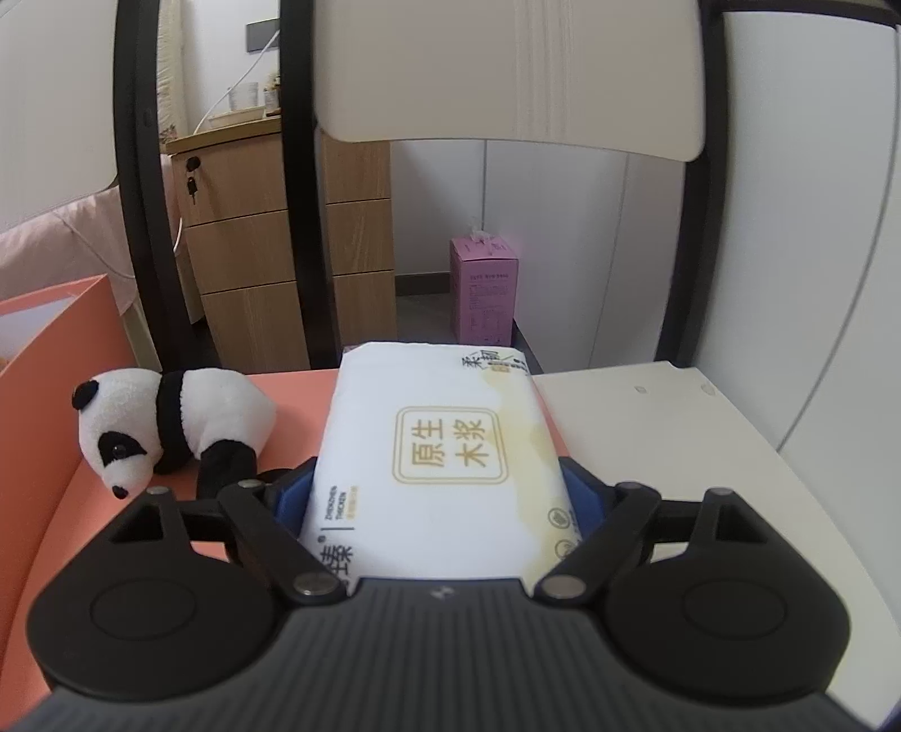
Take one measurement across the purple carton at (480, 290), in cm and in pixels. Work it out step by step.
Actual size ≈ 15.0 cm
Endpoints: (451, 290), (515, 290)
Apparent size = 515 - 451 = 64 px
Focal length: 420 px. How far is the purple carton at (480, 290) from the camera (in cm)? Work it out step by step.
Distance from the camera = focal length × actual size / apparent size = 420 × 15.0 / 64 = 98.4 cm
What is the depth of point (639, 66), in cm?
22.5
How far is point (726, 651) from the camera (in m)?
0.04
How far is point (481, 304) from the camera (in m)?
0.98
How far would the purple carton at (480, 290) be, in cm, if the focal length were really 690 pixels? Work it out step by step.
Distance from the camera = focal length × actual size / apparent size = 690 × 15.0 / 64 = 161.7 cm
